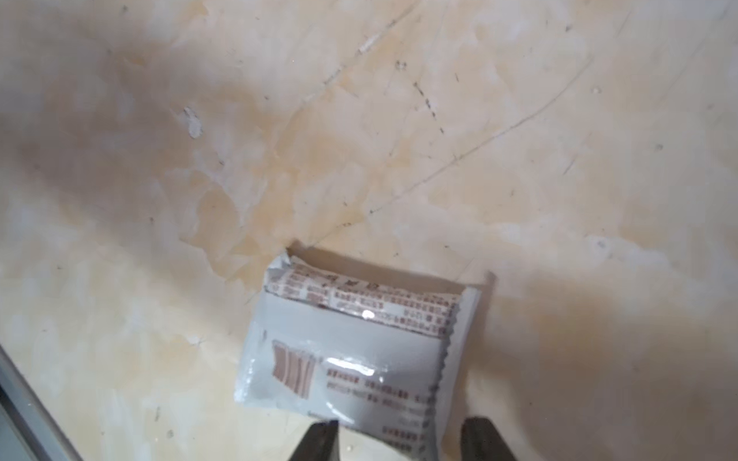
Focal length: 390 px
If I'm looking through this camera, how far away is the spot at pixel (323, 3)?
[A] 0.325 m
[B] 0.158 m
B
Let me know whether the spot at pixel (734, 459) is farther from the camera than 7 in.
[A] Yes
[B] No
B
